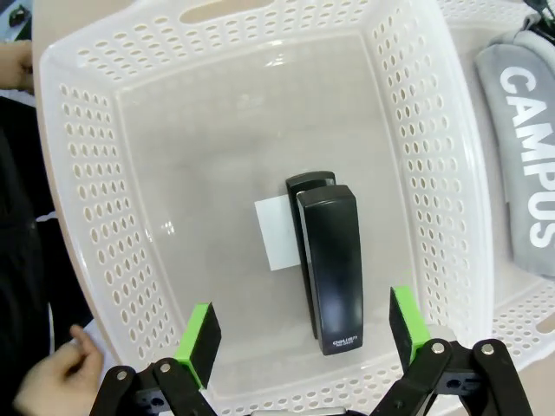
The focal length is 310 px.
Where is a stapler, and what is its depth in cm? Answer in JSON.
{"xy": [324, 261], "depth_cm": 16.3}
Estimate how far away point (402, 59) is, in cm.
17.1
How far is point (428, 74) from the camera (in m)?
0.151
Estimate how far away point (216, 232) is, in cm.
21.2
